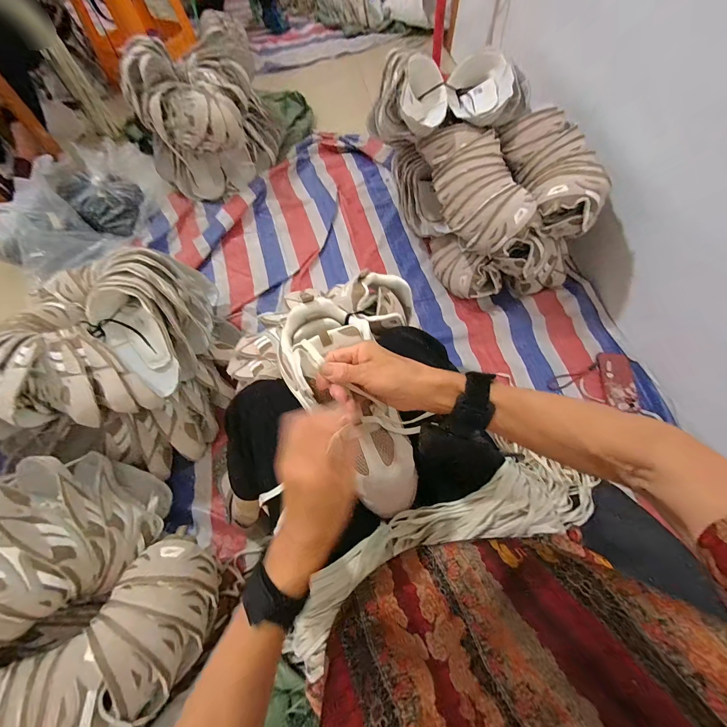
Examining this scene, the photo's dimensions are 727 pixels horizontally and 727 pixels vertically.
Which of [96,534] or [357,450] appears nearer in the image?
[357,450]

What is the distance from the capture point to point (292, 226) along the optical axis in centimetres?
108.4

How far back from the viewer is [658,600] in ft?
0.585

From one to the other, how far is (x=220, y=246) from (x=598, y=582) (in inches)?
46.35

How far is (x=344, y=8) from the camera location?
1.560m

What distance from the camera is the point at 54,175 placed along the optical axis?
3.436 ft

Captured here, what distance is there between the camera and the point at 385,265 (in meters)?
1.002

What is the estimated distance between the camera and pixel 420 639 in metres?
0.263

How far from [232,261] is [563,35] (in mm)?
1224

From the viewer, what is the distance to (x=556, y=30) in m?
0.966

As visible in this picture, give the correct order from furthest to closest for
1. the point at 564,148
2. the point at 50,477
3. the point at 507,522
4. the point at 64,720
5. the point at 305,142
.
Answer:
the point at 305,142, the point at 564,148, the point at 50,477, the point at 64,720, the point at 507,522

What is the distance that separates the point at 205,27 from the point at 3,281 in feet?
4.754

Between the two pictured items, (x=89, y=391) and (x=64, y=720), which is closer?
(x=64, y=720)

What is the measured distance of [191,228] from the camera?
3.593 feet

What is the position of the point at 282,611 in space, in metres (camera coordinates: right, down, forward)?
(-0.065, 0.199, 0.254)

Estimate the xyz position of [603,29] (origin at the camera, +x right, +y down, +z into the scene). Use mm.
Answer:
(640, -892, 846)

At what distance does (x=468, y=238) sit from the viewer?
74.2 centimetres

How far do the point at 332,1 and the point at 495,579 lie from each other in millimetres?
2414

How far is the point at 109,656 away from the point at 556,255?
1.149 m

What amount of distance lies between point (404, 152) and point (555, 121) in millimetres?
399

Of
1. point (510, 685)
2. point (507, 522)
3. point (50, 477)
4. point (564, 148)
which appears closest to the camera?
point (510, 685)

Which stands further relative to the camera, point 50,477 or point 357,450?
point 50,477

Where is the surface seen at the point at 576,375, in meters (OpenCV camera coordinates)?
(0.554, 0.030, 0.822)
